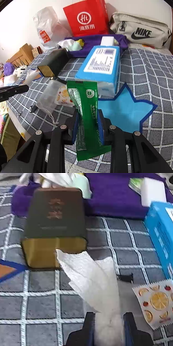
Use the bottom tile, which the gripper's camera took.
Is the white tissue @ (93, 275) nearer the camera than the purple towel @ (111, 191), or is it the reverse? That's the white tissue.
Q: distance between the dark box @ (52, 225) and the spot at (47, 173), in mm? Estimated: 162mm.
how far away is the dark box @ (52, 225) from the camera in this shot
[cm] Depth: 20.0cm.
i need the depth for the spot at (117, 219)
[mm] The camera is 323mm from the spot at (117, 219).
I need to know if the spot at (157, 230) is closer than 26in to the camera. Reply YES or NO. YES
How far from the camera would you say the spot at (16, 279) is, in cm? Approximately 21.7cm.
